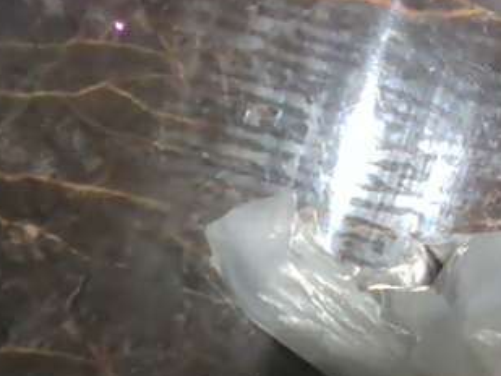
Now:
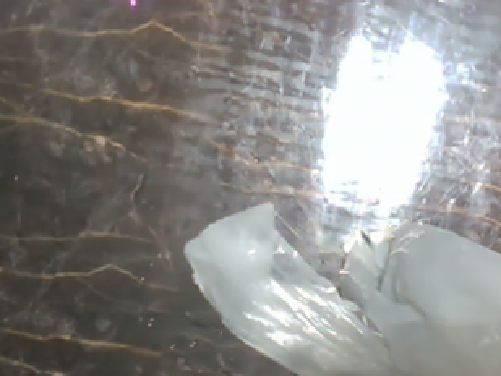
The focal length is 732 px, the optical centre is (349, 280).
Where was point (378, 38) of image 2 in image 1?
[394, 117]
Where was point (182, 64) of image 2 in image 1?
[141, 138]
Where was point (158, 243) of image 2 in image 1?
[99, 364]
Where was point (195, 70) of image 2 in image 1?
[157, 147]
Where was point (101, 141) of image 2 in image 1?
[32, 232]
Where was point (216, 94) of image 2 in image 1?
[183, 179]
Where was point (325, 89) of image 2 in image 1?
[323, 178]
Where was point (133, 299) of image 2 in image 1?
out of view
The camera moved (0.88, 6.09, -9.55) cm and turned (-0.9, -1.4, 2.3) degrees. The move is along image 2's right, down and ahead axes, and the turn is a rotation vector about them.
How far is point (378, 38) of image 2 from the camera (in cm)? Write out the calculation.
Same point in image 1: (394, 117)
Lens distortion: small
Corrected for the turn = (394, 117) rotated by (0.9, 1.4, -2.3) degrees = (405, 103)
Parallax in y = 103 − 38 = 65 px
Pixels from centre = 103 − 280 = -177 px
Depth = (focal length × move down − pixels from centre × move ahead) / parallax = (732 × 6.09 − (-177) × (-9.55)) / 65 = (4457.88 − 1690.35) / 65 = 2767.53 / 65 = 42.6 cm
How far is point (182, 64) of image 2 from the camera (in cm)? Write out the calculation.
Same point in image 1: (141, 138)
Lens distortion: small
Corrected for the turn = (141, 138) rotated by (0.9, 1.4, -2.3) degrees = (154, 135)
Parallax in y = 135 − 64 = 71 px
Pixels from centre = 135 − 280 = -145 px
Depth = (focal length × move down − pixels from centre × move ahead) / parallax = (732 × 6.09 − (-145) × (-9.55)) / 71 = (4457.88 − 1384.75) / 71 = 3073.13 / 71 = 43.3 cm
